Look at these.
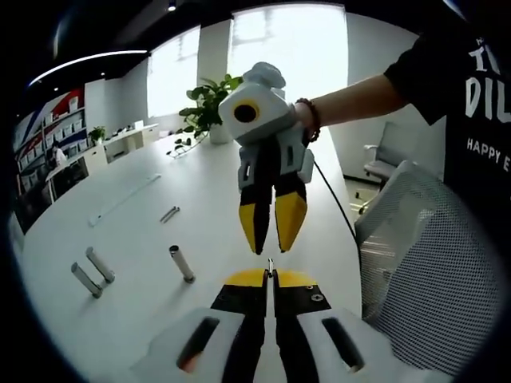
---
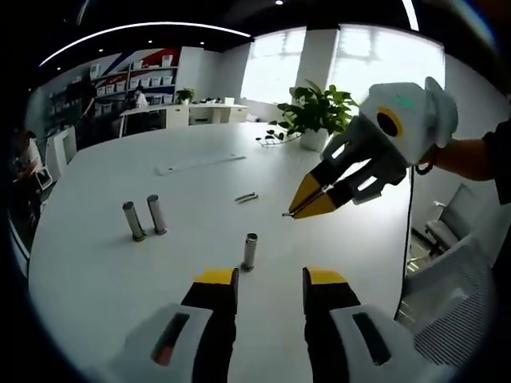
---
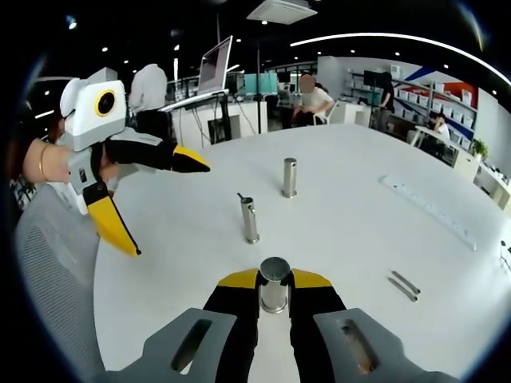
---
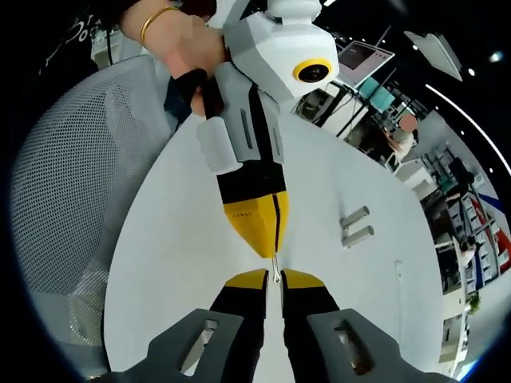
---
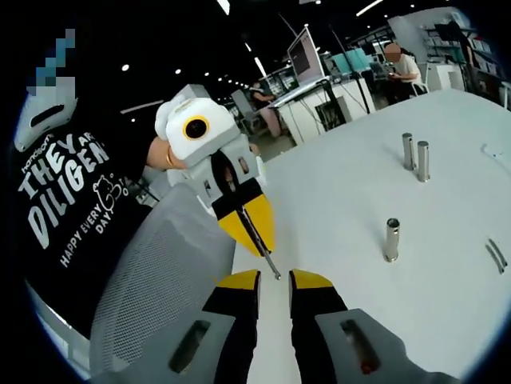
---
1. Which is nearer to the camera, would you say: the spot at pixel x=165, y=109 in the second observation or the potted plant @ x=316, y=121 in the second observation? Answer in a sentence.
For the spot at pixel x=165, y=109 in the second observation versus the potted plant @ x=316, y=121 in the second observation, closer to the camera is the potted plant @ x=316, y=121 in the second observation.
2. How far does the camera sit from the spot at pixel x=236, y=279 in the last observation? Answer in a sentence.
The estimated depth of the spot at pixel x=236, y=279 in the last observation from the camera is 0.09m.
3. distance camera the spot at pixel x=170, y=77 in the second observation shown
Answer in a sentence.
Along the camera's viewing axis, the spot at pixel x=170, y=77 in the second observation shown is 3.56m out.
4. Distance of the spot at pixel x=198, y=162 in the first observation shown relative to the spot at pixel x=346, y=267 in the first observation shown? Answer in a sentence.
From the spot at pixel x=346, y=267 in the first observation shown to the spot at pixel x=198, y=162 in the first observation shown it is 0.57m.
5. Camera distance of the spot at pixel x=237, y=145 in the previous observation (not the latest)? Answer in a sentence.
In camera coordinates, the spot at pixel x=237, y=145 in the previous observation (not the latest) has a depth of 0.09m.
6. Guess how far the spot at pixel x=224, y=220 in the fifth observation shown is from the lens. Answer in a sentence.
From where the picture was taken, the spot at pixel x=224, y=220 in the fifth observation shown is about 0.15m away.
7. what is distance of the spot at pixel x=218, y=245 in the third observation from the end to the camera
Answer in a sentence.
Relative to the camera, the spot at pixel x=218, y=245 in the third observation from the end sits at a depth of 0.20m.
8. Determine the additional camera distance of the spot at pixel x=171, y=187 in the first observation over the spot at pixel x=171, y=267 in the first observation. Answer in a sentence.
The spot at pixel x=171, y=187 in the first observation is more remote from the camera than the spot at pixel x=171, y=267 in the first observation by 0.21m.
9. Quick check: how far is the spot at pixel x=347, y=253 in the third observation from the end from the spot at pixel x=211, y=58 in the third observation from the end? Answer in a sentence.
The distance separating the spot at pixel x=347, y=253 in the third observation from the end and the spot at pixel x=211, y=58 in the third observation from the end is roughly 0.87m.
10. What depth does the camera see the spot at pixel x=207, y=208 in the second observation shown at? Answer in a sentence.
The camera sees the spot at pixel x=207, y=208 in the second observation shown at a depth of 0.31m.
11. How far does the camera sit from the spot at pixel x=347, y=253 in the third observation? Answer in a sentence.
The spot at pixel x=347, y=253 in the third observation appears at a camera distance of 0.18m.
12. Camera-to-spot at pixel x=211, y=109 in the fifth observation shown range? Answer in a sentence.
The scene depth at the spot at pixel x=211, y=109 in the fifth observation shown is 0.14m.
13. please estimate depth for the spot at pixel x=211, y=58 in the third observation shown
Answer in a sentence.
The estimated depth of the spot at pixel x=211, y=58 in the third observation shown from the camera is 0.56m.
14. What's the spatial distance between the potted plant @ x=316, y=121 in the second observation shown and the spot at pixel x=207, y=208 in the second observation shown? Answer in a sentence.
The estimated distance from the spot at pixel x=207, y=208 in the second observation shown to the potted plant @ x=316, y=121 in the second observation shown is 0.62m.
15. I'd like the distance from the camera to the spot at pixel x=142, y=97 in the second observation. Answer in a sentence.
The photo places the spot at pixel x=142, y=97 in the second observation at a depth of 2.57m.
